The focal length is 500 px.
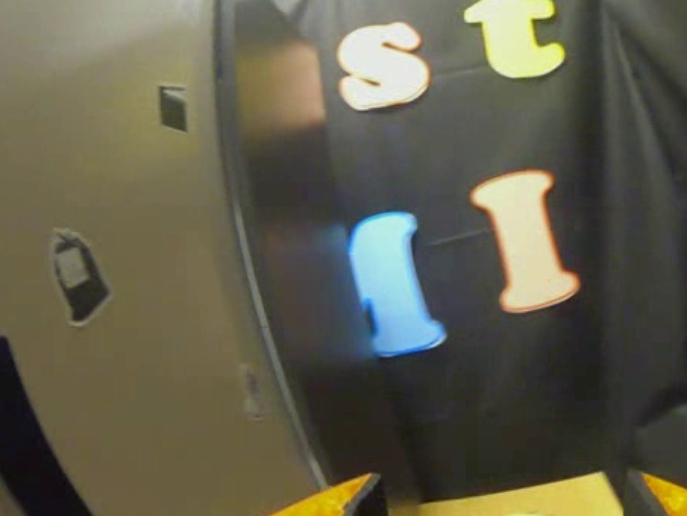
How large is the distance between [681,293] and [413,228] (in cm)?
57.9

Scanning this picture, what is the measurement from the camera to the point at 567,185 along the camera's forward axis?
927 millimetres

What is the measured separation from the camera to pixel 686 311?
805 mm

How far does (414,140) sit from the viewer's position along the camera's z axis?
966mm

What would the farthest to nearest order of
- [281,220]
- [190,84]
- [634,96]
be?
1. [634,96]
2. [281,220]
3. [190,84]

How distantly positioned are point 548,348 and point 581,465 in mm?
344

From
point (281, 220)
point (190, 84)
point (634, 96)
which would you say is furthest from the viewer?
point (634, 96)

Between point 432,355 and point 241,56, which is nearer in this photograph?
point 241,56

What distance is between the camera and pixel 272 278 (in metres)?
0.430

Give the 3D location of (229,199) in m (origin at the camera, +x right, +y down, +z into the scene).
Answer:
(-0.104, -0.058, 0.425)

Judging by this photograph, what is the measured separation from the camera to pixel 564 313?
922 millimetres

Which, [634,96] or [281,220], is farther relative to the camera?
[634,96]

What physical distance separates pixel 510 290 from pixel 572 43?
2.198 feet

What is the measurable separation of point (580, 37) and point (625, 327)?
30.47 inches

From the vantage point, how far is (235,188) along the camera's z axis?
0.419 metres

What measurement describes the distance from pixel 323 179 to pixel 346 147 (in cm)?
31.0

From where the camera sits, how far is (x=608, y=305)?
0.912 m

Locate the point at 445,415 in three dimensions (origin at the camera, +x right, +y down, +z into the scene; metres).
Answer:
(0.195, 0.367, 0.936)

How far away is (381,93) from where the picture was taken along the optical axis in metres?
0.978

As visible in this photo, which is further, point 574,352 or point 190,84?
point 574,352

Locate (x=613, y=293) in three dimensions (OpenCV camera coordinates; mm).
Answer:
(564, 85, 905)

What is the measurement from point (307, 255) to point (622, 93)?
0.826m

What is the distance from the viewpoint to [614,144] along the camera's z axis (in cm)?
89.7
